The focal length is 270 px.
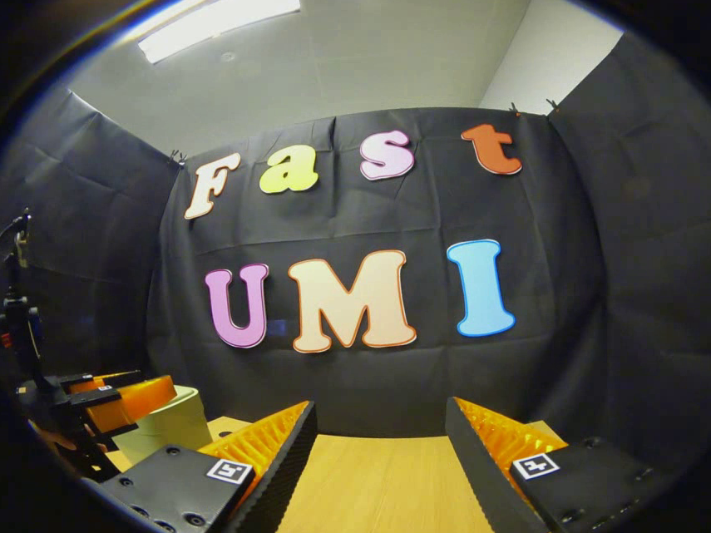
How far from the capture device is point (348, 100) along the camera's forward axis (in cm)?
216.4

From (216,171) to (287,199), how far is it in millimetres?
521

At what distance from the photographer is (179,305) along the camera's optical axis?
956mm

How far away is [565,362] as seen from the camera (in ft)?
1.942

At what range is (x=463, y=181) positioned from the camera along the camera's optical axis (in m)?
0.841

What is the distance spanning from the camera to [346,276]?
83.2cm

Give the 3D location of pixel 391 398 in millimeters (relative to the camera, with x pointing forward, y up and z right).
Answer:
(703, -451, 100)

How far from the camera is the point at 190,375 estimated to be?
2.871 feet

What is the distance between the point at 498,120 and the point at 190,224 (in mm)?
1499

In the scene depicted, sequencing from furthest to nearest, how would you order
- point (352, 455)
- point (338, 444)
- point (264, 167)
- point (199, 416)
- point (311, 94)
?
point (311, 94) > point (264, 167) > point (338, 444) > point (352, 455) > point (199, 416)

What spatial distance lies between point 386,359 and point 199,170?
1.354 m

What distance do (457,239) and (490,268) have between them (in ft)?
0.478

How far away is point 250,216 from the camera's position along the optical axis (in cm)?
98.0

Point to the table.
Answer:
(381, 500)

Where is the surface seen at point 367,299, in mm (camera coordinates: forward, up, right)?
(797, -114, 35)

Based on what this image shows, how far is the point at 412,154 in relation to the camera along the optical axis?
3.017 ft

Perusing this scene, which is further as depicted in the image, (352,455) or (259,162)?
(259,162)

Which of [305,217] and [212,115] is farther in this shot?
[212,115]

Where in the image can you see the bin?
[173, 421]
